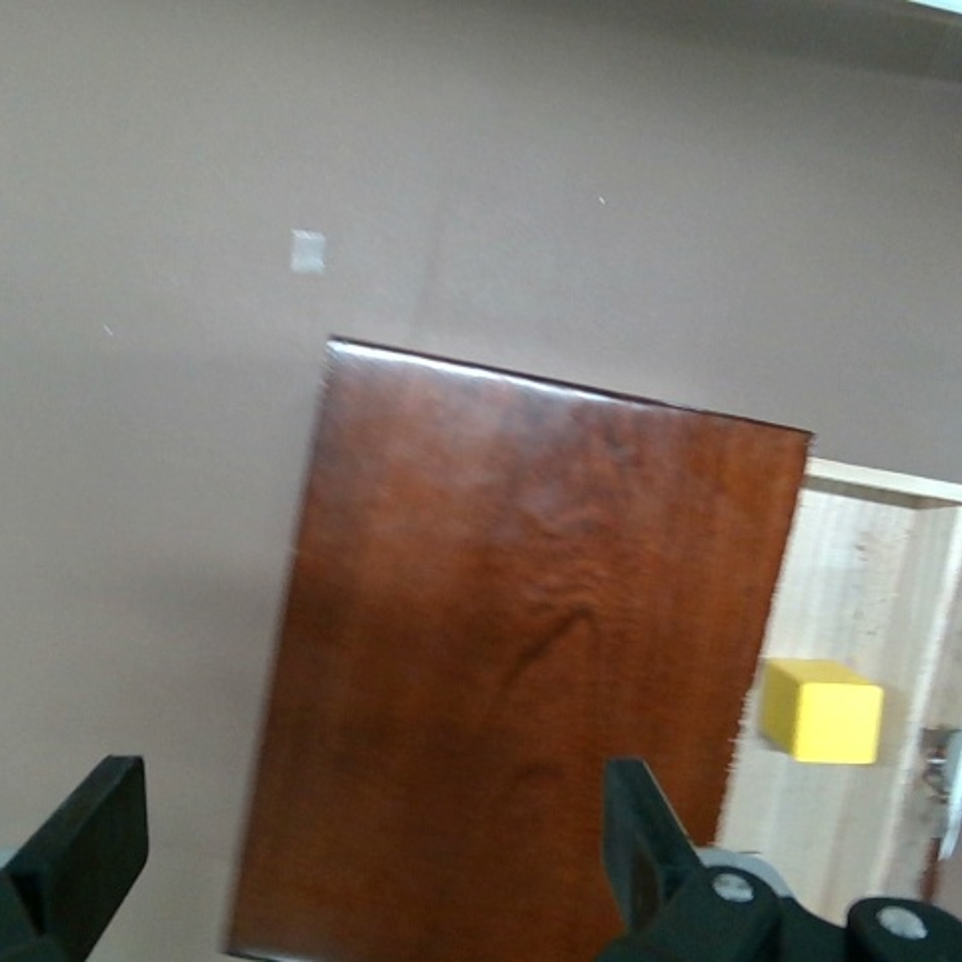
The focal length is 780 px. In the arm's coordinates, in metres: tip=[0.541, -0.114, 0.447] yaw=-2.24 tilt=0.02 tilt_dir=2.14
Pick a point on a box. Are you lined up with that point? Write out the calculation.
Box: at (520, 660)
Spot straight below the gripper: (409, 558)
Gap right in the picture ~ 0.057 m
Gap up in the picture ~ -0.056 m
Picture right, in the arm's axes = (cos(yaw), sin(yaw)) = (cos(-2.24), sin(-2.24)) = (-0.620, -0.784)
Picture up, in the arm's axes = (-sin(yaw), cos(yaw)) = (0.784, -0.620)
Move = gap right * picture right + gap up * picture up = 0.057 * (-0.620, -0.784) + (-0.056) * (0.784, -0.620) = (-0.079, -0.010) m
Target = tip + move = (0.541, -0.114) + (-0.079, -0.010) = (0.462, -0.124) m
Length of the move = sqrt((-0.079)**2 + (-0.010)**2) = 0.080 m
Lined up (within 0.02 m)? 0.080 >= 0.02, so no
